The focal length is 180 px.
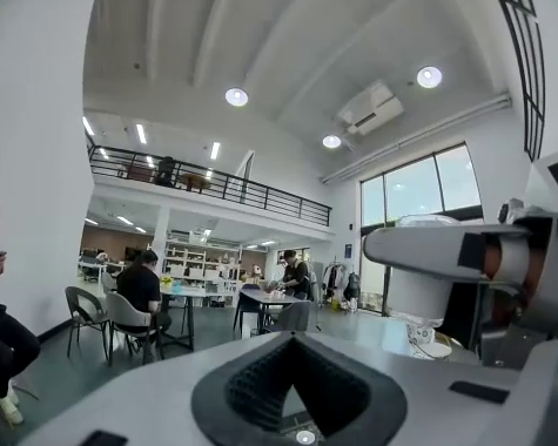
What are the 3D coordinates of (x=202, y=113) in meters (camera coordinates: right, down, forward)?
(-2.023, -2.963, 4.294)

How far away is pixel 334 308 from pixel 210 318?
3.261m

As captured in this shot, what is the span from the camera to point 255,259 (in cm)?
737.7

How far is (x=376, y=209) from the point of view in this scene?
4.739 meters

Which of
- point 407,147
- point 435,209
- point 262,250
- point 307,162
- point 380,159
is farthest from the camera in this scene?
point 262,250

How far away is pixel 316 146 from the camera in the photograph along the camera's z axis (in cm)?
574.9

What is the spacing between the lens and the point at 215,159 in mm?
6030

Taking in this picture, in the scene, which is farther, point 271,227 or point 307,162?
point 307,162

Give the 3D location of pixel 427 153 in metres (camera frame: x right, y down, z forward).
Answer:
(3.639, -1.895, 3.569)

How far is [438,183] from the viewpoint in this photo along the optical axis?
333.3cm

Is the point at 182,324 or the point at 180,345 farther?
the point at 182,324

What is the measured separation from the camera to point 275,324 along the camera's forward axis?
5.963ft

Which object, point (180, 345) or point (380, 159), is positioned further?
point (380, 159)

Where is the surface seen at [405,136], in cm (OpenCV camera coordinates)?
(300.7, -220.7, 359.9)

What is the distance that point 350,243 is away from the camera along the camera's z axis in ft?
16.407

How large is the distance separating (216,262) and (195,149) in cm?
392.8

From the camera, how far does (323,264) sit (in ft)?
18.590

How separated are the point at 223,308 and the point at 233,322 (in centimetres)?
95.3

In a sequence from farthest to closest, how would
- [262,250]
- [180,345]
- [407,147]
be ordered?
[262,250] > [407,147] > [180,345]

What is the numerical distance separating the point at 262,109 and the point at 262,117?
29.1cm

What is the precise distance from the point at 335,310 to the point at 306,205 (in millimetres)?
3292

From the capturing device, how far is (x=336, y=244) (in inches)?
214.46

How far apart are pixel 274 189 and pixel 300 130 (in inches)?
81.54
